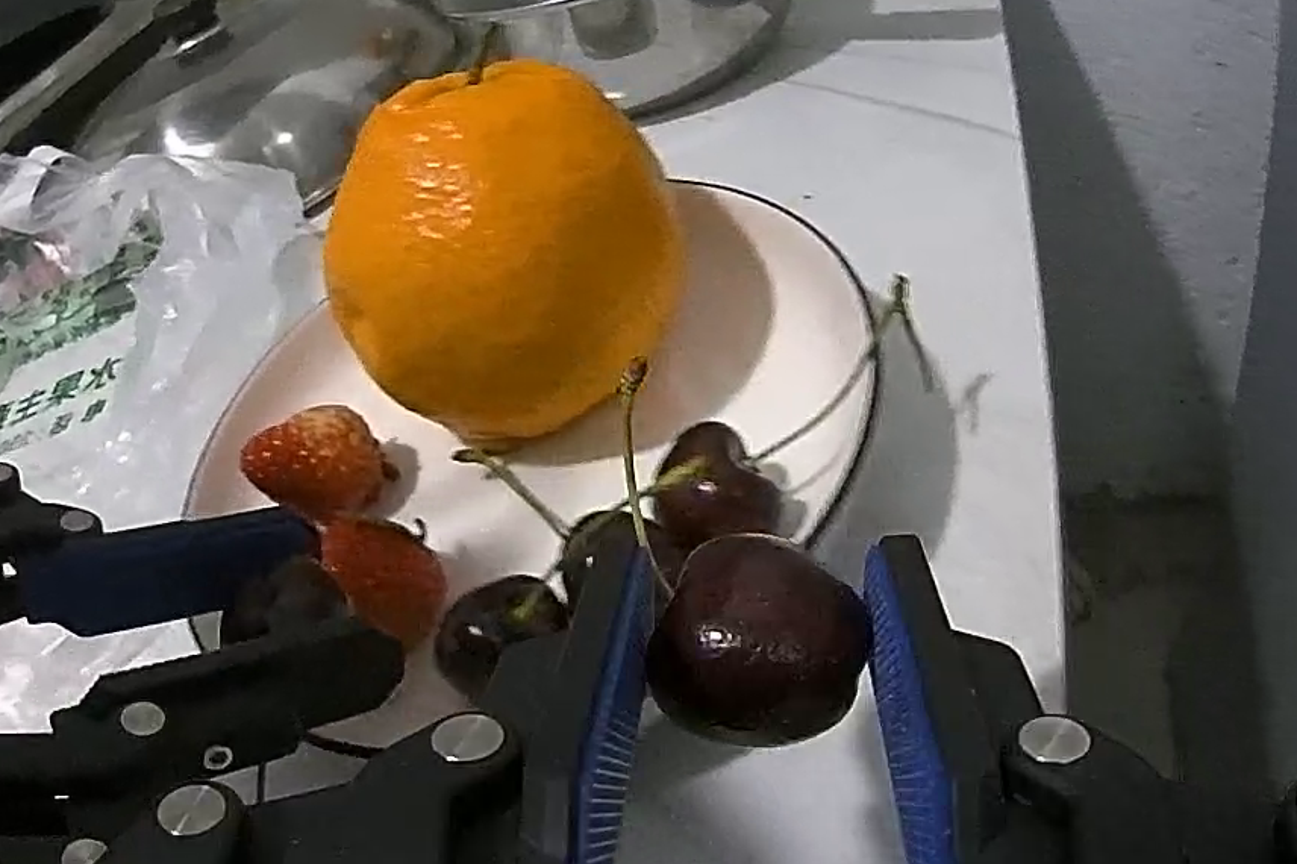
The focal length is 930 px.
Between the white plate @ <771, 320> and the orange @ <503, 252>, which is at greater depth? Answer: The white plate
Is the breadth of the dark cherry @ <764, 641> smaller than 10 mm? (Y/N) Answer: N
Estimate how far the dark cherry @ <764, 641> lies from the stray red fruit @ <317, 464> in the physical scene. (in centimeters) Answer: About 15.6 cm
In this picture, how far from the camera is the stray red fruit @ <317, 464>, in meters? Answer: About 0.215 m
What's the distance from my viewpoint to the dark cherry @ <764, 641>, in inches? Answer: About 4.2 in
